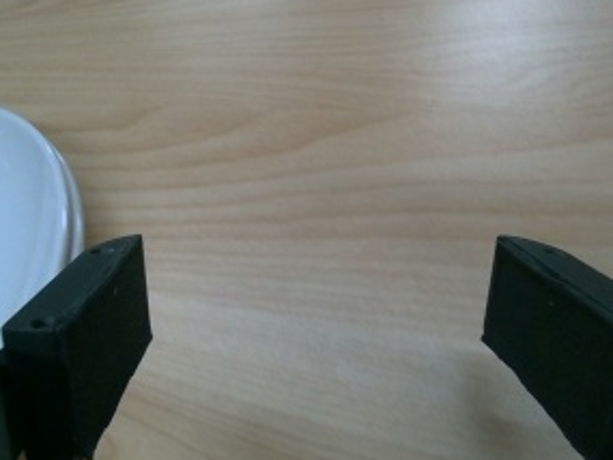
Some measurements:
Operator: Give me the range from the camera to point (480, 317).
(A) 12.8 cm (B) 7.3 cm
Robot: (A)
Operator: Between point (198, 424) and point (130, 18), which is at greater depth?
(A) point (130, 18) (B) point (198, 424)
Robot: (A)
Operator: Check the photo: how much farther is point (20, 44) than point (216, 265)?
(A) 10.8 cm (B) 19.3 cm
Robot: (A)
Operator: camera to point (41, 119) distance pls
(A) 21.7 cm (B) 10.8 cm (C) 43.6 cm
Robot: (A)
